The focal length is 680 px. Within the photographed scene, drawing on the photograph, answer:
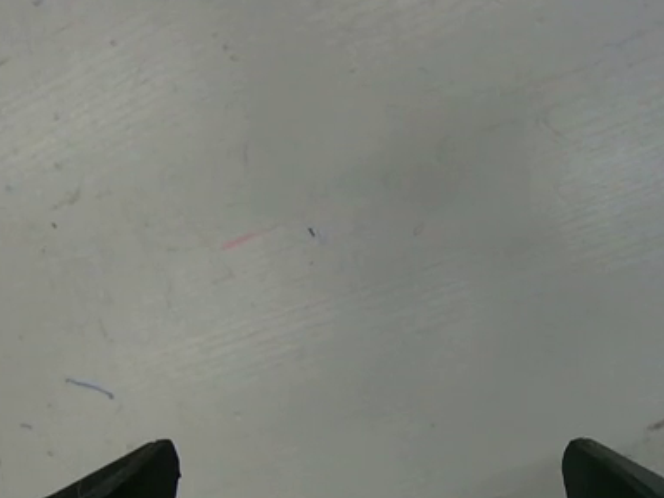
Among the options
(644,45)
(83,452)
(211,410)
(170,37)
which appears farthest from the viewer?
(83,452)

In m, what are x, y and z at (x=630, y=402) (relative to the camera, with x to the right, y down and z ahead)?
(0.127, 0.065, 0.277)

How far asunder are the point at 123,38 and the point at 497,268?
171mm

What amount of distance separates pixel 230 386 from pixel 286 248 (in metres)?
0.073

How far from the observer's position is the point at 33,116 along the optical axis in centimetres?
29.2

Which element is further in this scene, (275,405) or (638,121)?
(275,405)

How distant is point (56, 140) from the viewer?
0.293 m

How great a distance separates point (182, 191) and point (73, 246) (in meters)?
0.058

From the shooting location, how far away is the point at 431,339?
28.6 cm

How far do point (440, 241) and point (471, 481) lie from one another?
0.115 m

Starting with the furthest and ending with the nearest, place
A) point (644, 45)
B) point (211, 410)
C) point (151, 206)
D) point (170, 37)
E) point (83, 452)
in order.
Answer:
point (83, 452) → point (211, 410) → point (151, 206) → point (170, 37) → point (644, 45)

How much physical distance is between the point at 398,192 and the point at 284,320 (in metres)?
0.075

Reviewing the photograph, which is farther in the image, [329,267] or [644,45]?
[329,267]

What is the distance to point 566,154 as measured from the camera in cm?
25.5

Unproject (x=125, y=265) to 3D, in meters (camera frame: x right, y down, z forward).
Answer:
(-0.090, 0.008, 0.303)

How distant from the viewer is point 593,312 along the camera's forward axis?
26.9 centimetres

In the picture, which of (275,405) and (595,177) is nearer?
(595,177)

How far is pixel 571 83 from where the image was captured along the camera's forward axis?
248 mm

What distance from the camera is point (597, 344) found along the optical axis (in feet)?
0.895

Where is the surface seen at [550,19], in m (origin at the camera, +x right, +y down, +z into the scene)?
(0.078, -0.081, 0.244)

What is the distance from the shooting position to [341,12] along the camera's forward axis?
25.7 cm

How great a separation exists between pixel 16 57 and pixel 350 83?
135mm

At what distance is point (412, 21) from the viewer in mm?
253
